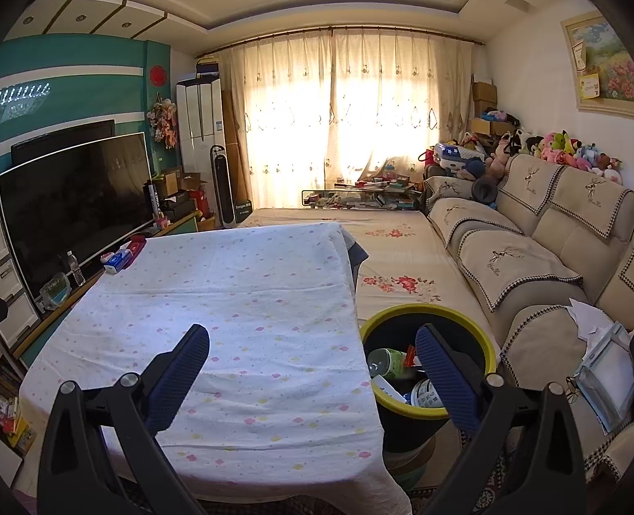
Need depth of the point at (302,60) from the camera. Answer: 87.1 in
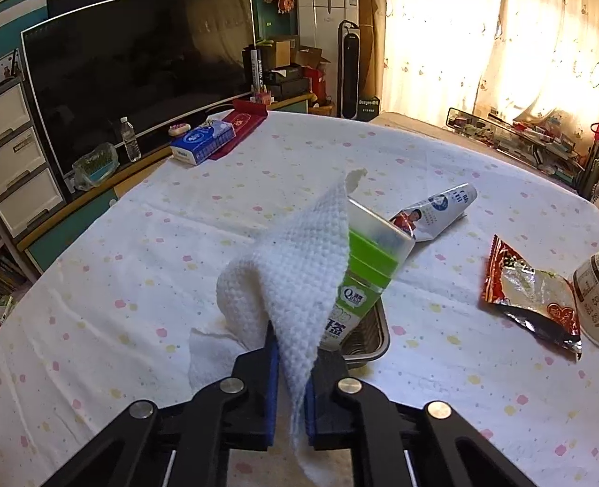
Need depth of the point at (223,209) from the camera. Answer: 10.6 in
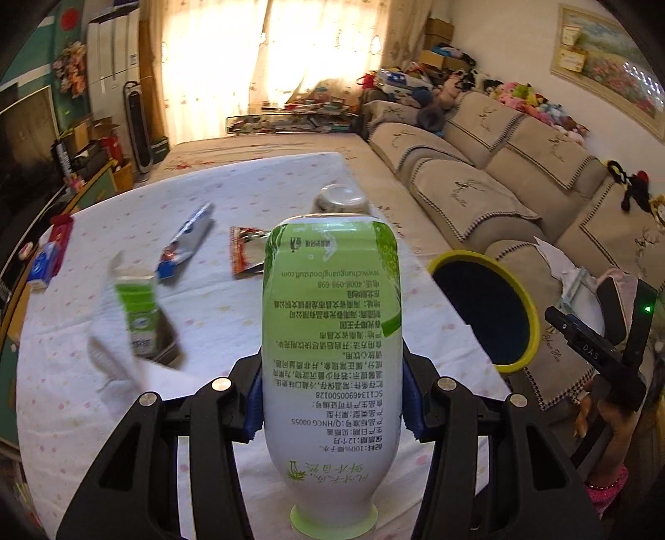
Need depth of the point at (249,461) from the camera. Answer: 5.9 in
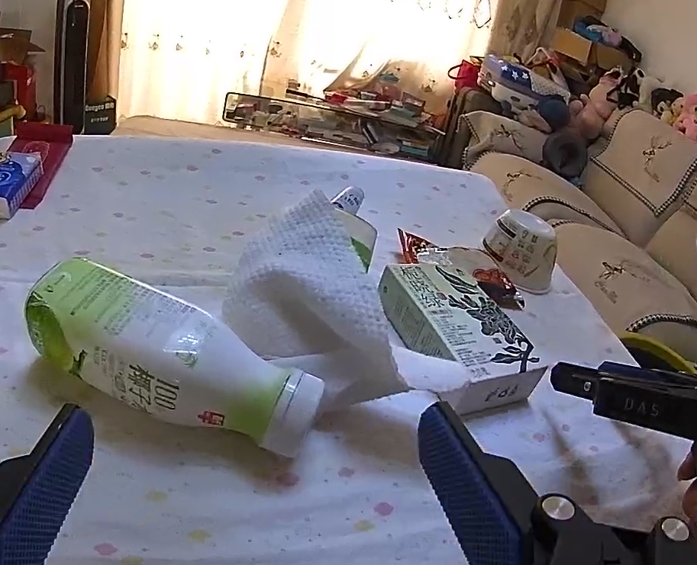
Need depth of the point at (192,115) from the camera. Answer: 105.0 in
